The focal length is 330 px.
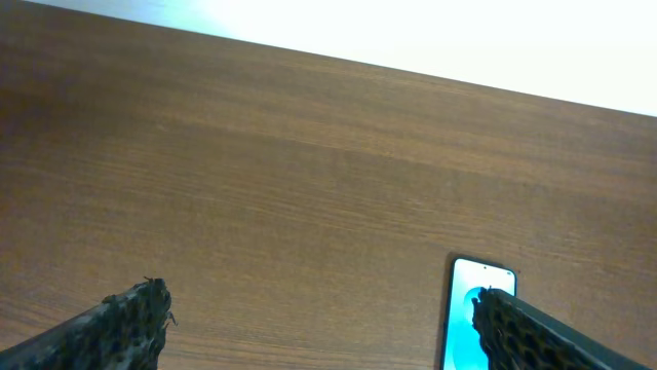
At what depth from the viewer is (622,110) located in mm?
502

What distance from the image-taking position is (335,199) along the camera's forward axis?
415 mm

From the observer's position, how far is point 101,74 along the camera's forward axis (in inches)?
17.85

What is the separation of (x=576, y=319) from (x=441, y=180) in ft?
0.725

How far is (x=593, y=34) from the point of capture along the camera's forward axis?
1.285 ft

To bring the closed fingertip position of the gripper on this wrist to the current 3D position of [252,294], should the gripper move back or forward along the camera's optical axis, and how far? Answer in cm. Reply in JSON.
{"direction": "forward", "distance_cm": 27.2}

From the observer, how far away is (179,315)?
35.3 centimetres

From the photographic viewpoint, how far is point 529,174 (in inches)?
17.72

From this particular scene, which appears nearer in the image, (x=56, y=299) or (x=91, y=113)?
(x=56, y=299)

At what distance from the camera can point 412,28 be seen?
1.403ft

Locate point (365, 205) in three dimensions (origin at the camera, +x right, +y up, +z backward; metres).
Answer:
(0.046, -0.024, -0.416)

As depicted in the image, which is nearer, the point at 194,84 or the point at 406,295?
the point at 406,295

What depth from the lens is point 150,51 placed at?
473mm

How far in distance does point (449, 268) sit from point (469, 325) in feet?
0.210

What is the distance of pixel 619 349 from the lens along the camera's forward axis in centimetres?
37.6

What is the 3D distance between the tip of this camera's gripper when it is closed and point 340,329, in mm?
293

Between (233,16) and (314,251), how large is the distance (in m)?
0.336

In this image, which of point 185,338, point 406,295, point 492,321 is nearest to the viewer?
point 492,321

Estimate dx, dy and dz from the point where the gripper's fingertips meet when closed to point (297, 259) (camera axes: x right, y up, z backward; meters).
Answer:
(-0.035, -0.051, -0.290)

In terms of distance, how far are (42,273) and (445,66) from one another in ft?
1.835

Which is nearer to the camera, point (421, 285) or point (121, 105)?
point (421, 285)

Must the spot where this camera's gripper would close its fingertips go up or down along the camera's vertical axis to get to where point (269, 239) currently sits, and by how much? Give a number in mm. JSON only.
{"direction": "down", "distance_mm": 30}

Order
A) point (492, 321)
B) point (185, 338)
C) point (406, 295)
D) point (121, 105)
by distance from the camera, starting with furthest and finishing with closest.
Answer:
point (121, 105) → point (406, 295) → point (185, 338) → point (492, 321)

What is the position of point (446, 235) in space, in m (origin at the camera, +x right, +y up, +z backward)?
(0.144, -0.062, -0.409)

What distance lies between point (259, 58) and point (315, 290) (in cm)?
33.3

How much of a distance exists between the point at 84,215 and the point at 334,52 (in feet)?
1.263

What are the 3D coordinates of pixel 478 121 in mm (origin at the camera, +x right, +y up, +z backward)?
(214, 91, -474)
